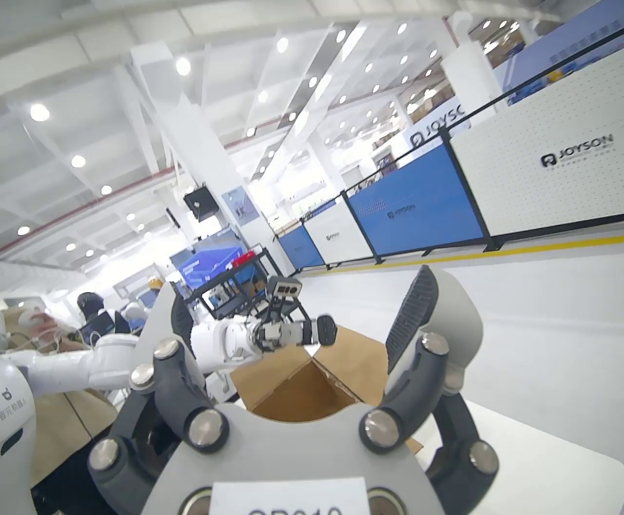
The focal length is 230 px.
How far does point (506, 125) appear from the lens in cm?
156.6

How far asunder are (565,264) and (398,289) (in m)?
1.258

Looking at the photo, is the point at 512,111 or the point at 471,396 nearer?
the point at 471,396

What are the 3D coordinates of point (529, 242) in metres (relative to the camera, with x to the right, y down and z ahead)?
(1.824, -0.142, 1.845)

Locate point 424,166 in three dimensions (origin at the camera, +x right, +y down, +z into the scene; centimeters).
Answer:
(112.8, -88.3, 220.6)

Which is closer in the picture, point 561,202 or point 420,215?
point 561,202

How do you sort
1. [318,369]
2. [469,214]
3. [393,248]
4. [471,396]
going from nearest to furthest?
[318,369] → [471,396] → [469,214] → [393,248]

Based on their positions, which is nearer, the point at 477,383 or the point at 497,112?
the point at 477,383

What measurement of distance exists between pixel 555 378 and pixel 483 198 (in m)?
1.546

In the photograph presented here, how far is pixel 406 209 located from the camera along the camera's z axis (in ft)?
8.740

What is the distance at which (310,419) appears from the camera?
65.3cm

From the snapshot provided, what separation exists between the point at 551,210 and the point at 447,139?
0.950 metres

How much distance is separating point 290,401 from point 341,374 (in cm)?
20.7

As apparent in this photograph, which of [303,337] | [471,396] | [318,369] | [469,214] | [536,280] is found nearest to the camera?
[303,337]

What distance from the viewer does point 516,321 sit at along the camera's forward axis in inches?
50.65

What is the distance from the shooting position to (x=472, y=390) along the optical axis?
1.105 m

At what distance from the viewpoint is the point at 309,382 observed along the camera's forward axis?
0.659m

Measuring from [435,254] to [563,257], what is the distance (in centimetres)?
118.8

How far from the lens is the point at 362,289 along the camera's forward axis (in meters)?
2.855

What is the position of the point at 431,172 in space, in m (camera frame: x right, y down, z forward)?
(1.184, -0.821, 2.189)

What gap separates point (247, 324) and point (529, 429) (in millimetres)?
556

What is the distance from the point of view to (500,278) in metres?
1.672

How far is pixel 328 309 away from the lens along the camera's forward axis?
9.394 feet
